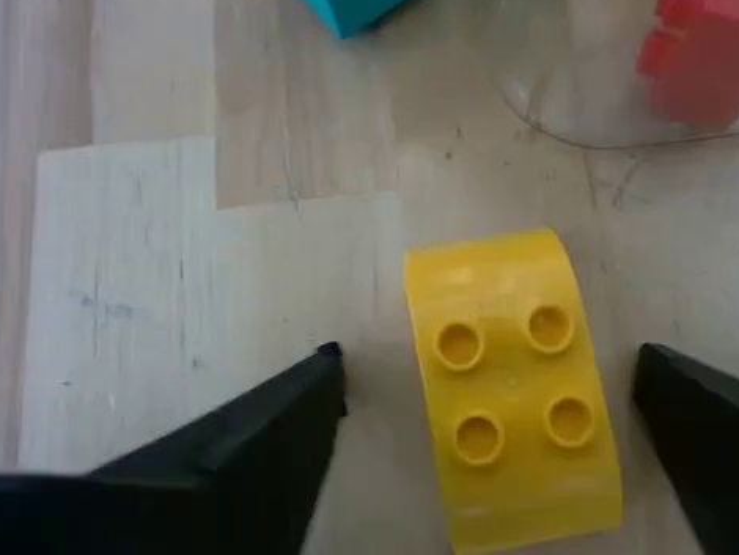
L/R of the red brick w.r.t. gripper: Right
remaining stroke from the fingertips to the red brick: 0.2 inches
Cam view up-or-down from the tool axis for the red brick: Up
